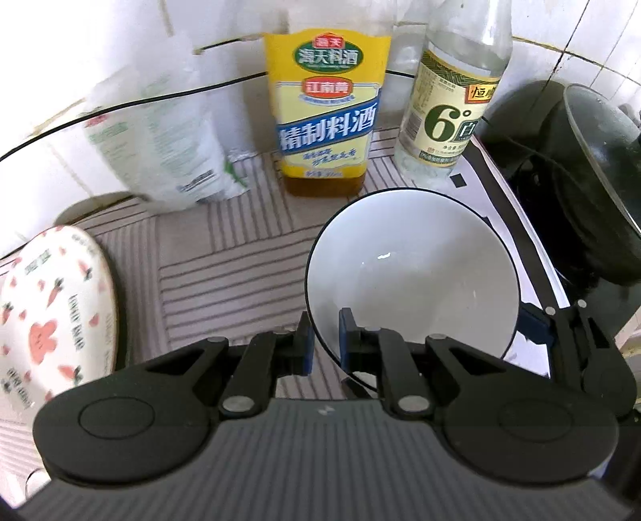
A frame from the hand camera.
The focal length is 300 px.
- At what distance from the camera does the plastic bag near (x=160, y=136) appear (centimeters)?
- 18.0 centimeters
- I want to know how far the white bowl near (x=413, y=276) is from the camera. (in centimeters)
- 18.4 centimeters
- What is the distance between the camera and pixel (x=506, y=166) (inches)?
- 13.8 inches
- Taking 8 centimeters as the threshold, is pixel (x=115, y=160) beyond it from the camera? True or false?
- true
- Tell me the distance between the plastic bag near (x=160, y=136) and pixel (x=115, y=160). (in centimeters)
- 4.3 centimeters
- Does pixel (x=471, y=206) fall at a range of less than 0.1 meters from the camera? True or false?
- false
